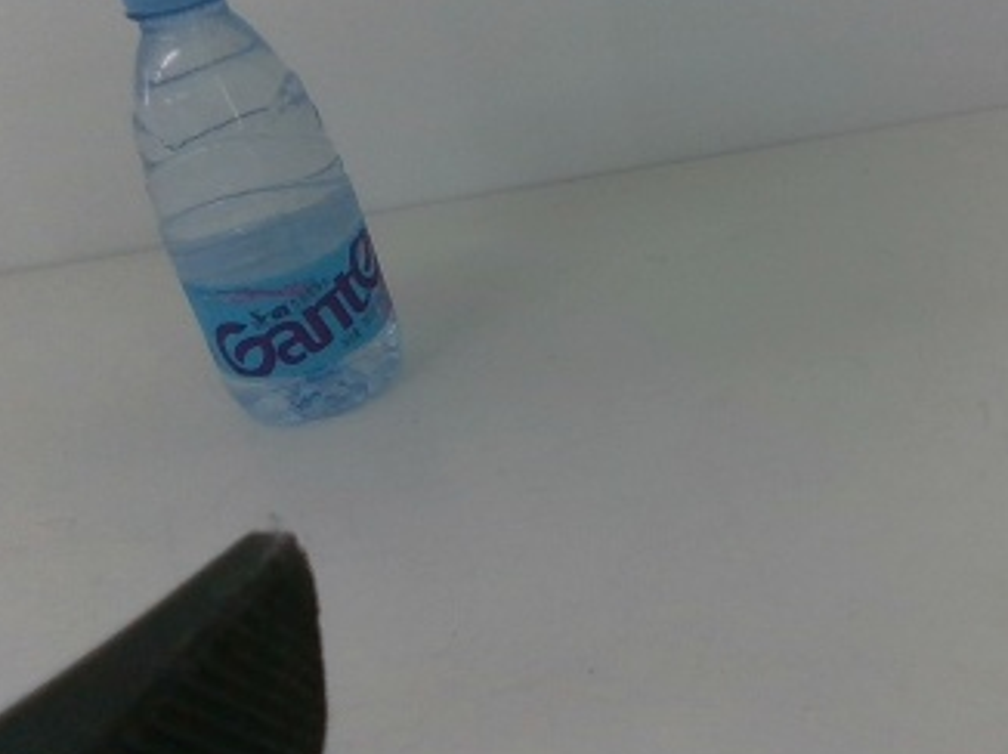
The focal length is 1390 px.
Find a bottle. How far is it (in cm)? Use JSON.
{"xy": [270, 245], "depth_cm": 47.1}
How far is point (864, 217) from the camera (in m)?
0.569
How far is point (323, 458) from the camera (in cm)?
48.1
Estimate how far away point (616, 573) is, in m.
0.398
